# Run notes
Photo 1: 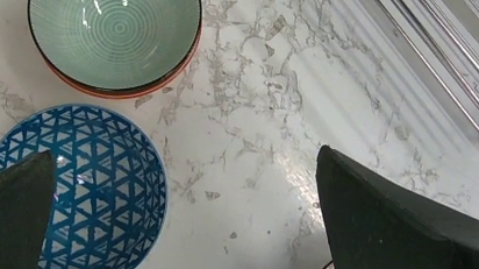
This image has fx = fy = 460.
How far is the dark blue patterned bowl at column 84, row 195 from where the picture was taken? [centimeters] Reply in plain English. Depth: 33.4 cm.
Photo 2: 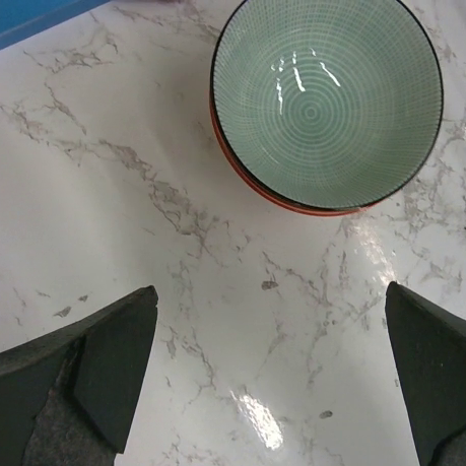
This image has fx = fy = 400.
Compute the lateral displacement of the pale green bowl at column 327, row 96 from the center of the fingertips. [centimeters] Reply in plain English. 3.2 cm right, roughly.
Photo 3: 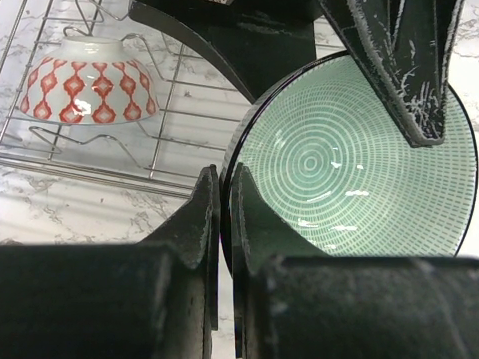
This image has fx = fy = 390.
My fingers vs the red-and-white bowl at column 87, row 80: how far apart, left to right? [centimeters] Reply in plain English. Best guess: 10.8 cm left.
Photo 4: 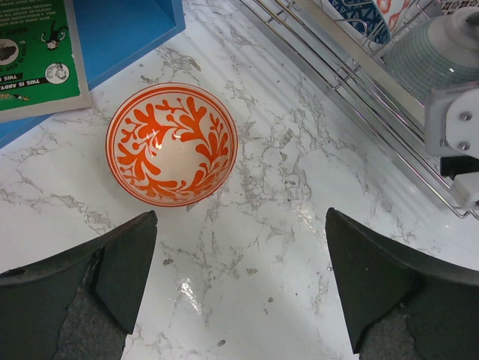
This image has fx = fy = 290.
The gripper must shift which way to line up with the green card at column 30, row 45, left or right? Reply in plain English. Going by the photo, left.
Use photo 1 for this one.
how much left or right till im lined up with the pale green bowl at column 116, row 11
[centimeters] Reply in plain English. Roughly 5.3 cm left.
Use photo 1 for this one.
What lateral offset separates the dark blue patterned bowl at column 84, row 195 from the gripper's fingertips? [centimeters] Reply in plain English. About 7.5 cm left, I think.
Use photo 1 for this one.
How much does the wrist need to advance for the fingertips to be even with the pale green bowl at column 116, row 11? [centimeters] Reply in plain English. Looks like 19.1 cm.
